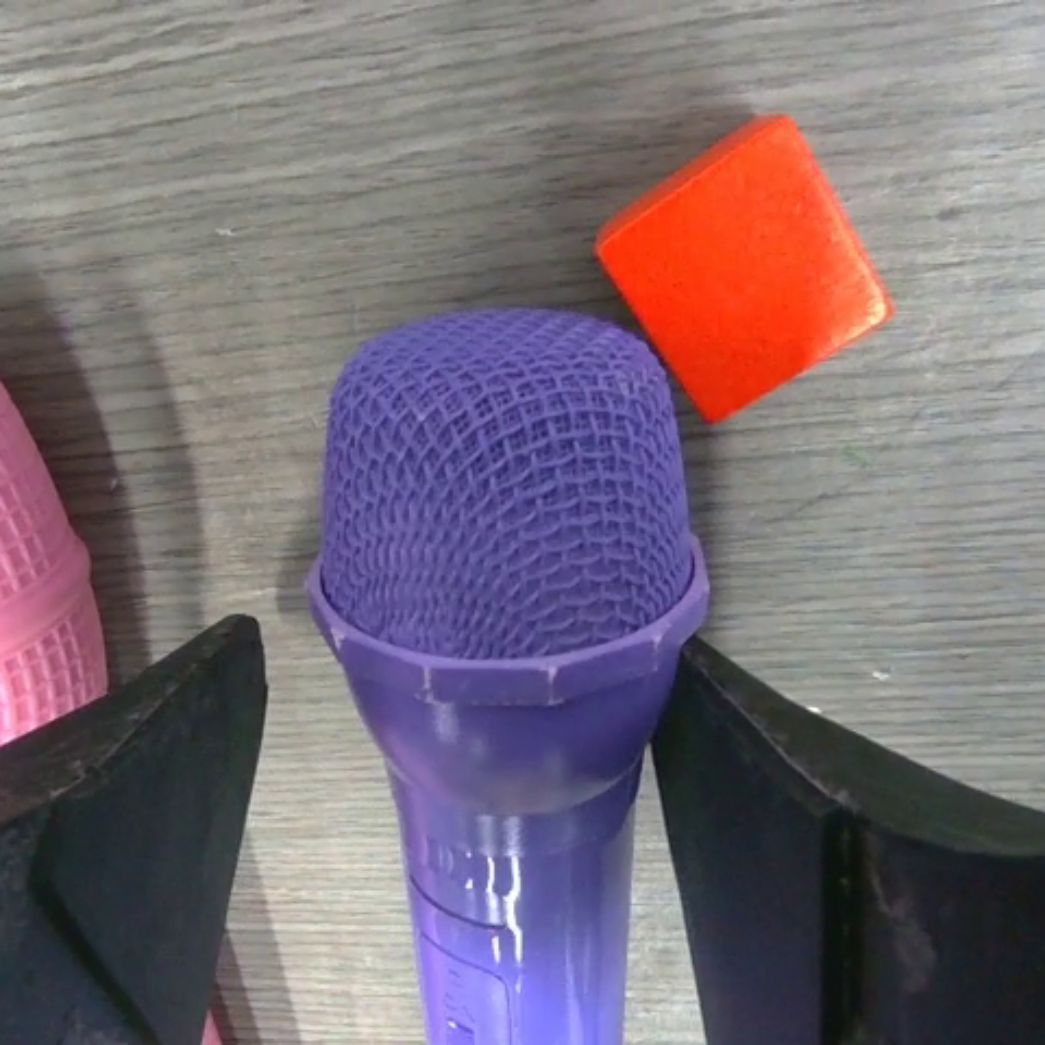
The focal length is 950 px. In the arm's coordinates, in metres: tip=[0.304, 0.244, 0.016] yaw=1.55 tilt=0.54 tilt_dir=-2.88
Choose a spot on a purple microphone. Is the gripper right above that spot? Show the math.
Purple microphone: pixel (512, 575)
Spot straight below the gripper: (452, 648)
Gap right in the picture ≈ 0.013 m
Gap up in the picture ≈ 0.029 m
Picture right, in the arm's axes = (cos(yaw), sin(yaw)) = (cos(1.55), sin(1.55)) = (0.021, 1.000)
Picture up, in the arm's axes = (-sin(yaw), cos(yaw)) = (-1.000, 0.021)
Move = gap right × picture right + gap up × picture up = 0.013 × (0.021, 1.000) + 0.029 × (-1.000, 0.021) = (-0.029, 0.014) m
Target = tip + move = (0.304, 0.244) + (-0.029, 0.014) = (0.275, 0.258) m
Distance to move = √((-0.029)² + 0.014²) = 0.032 m
Lined up (within 0.02 m)? 0.032 ≥ 0.02, so no
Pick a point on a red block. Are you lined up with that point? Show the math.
Red block: pixel (730, 251)
Spot straight below the gripper: (452, 648)
Gap right in the picture ≈ 0.035 m
Gap up in the picture ≈ 0.063 m
Picture right, in the arm's axes = (cos(yaw), sin(yaw)) = (cos(1.55), sin(1.55)) = (0.021, 1.000)
Picture up, in the arm's axes = (-sin(yaw), cos(yaw)) = (-1.000, 0.021)
Move = gap right × picture right + gap up × picture up = 0.035 × (0.021, 1.000) + 0.063 × (-1.000, 0.021) = (-0.062, 0.036) m
Target = tip + move = (0.304, 0.244) + (-0.062, 0.036) = (0.242, 0.280) m
Distance to move = √((-0.062)² + 0.036²) = 0.072 m
Lined up (within 0.02 m)? 0.072 ≥ 0.02, so no
